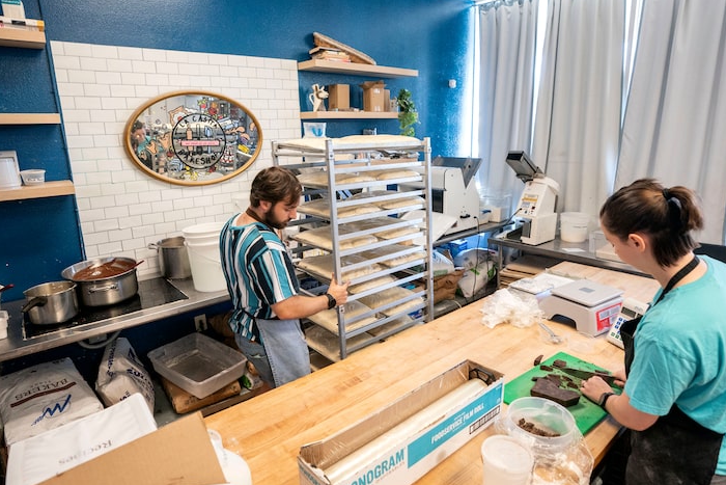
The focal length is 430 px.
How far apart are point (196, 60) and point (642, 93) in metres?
3.63

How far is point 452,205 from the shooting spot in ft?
12.5

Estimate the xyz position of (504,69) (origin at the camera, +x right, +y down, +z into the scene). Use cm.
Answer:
(154, -188, 466)

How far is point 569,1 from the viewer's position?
4.02 metres

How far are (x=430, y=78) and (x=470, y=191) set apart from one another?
151cm

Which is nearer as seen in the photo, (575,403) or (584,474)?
(584,474)

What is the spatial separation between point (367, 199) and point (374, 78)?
2085 mm

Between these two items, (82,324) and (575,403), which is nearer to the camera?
(575,403)

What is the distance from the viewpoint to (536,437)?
4.18 feet

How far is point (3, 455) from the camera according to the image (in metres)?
2.20

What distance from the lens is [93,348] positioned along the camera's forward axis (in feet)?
9.59

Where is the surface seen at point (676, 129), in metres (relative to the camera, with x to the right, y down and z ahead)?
(2.56, -0.92, 3.47)

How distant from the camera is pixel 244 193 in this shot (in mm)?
3479

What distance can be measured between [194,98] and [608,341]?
3.02 m

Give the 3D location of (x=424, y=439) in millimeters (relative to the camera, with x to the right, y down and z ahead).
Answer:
(171, 544, 1185)

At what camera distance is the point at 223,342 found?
11.2ft

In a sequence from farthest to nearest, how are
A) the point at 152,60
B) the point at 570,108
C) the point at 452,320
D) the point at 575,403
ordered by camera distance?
the point at 570,108
the point at 152,60
the point at 452,320
the point at 575,403

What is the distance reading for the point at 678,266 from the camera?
1.26 metres

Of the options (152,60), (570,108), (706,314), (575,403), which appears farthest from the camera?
(570,108)

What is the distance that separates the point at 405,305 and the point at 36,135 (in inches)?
99.6

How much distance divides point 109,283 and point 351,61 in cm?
257

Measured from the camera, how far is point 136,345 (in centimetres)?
319

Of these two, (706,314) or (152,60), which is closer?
(706,314)
